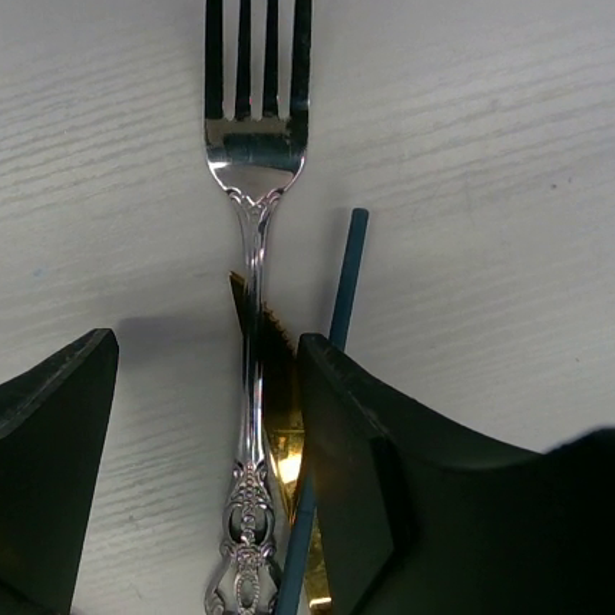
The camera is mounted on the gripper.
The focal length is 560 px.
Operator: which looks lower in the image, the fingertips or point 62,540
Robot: Point 62,540.
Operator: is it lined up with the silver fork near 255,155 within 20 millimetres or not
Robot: No.
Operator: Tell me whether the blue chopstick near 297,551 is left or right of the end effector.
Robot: Right.
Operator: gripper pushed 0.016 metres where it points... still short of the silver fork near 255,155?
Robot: Yes.
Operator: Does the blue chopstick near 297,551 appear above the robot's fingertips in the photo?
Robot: No.
